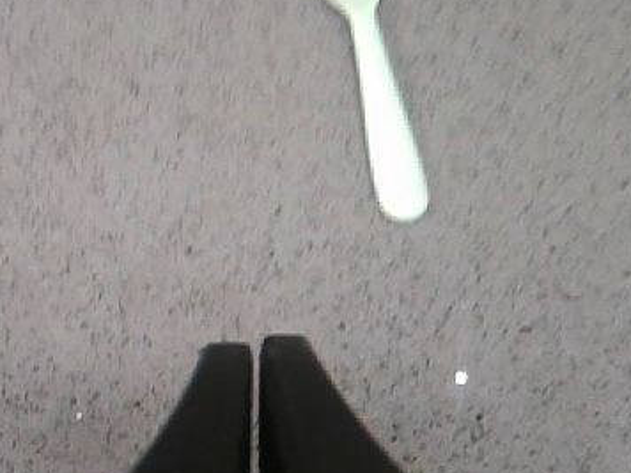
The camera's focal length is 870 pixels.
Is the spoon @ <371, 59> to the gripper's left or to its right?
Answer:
Right.
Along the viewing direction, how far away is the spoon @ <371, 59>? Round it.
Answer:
15 inches.
